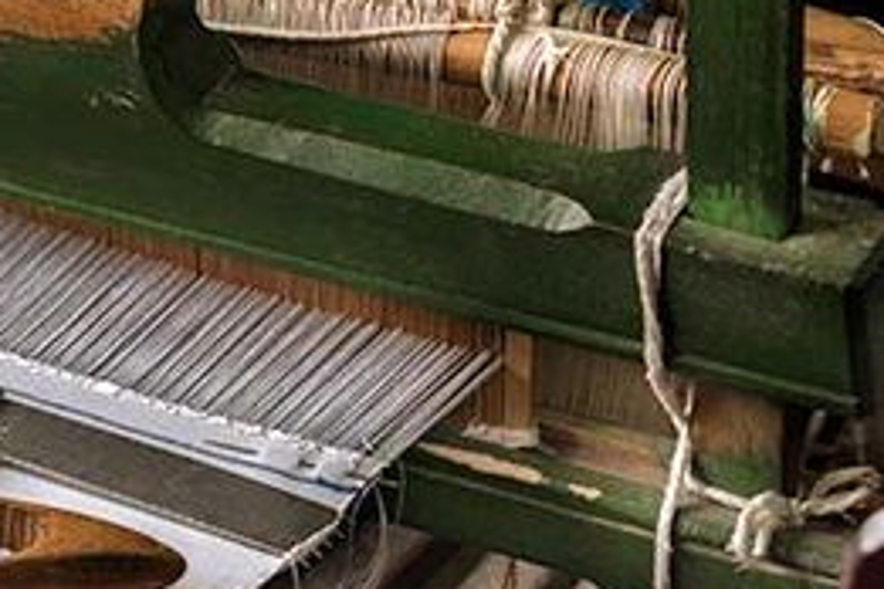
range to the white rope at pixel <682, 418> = 188 centimetres
